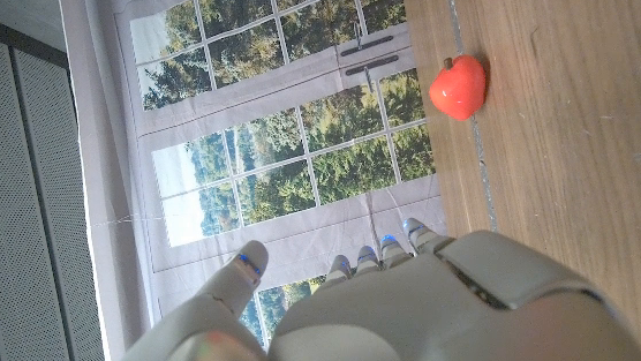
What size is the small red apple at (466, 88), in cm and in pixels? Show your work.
True span: about 5.4 cm
Edges: (438, 74), (483, 98)
Span in pixels = sqrt((483 - 438)^2 + (98 - 74)^2) = 51 px
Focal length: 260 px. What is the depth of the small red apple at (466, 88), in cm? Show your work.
Distance = focal length * true span / span in pixels = 260 * 5.4 / 51 = 27.5 cm
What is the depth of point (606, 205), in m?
0.157
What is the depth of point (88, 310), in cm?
113.4
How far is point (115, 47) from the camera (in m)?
0.682
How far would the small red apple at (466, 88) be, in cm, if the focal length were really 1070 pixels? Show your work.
Distance = focal length * true span / span in pixels = 1070 * 5.4 / 51 = 113.3 cm
